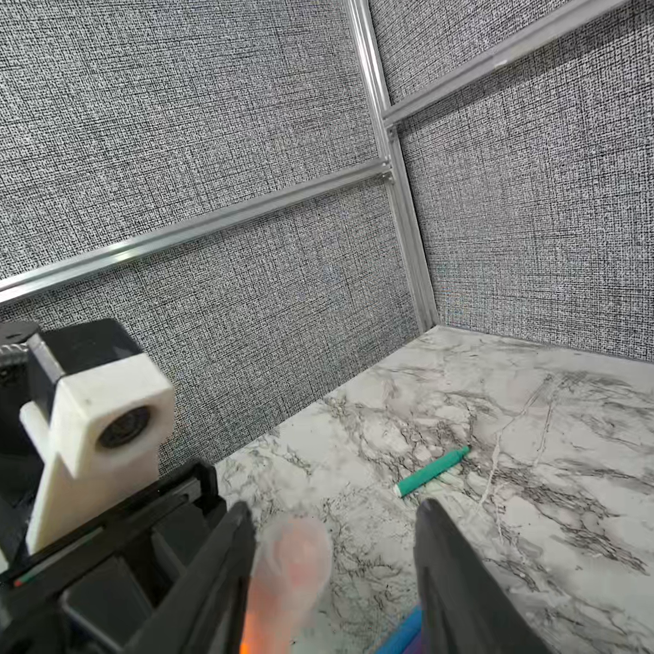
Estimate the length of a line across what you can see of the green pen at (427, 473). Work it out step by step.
Real size ≈ 11.7 cm
Edges: (396, 492), (470, 447)
Size in the image = √((470 − 396)² + (492 − 447)²) = 87 px
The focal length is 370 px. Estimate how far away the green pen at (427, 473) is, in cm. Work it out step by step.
Depth = focal length × real size ÷ size in the image = 370 × 11.7 ÷ 87 = 49.8 cm
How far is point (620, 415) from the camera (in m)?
0.472
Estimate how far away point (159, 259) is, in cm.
65.4
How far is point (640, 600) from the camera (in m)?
0.295
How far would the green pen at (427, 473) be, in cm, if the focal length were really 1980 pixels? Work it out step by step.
Depth = focal length × real size ÷ size in the image = 1980 × 11.7 ÷ 87 = 266.3 cm
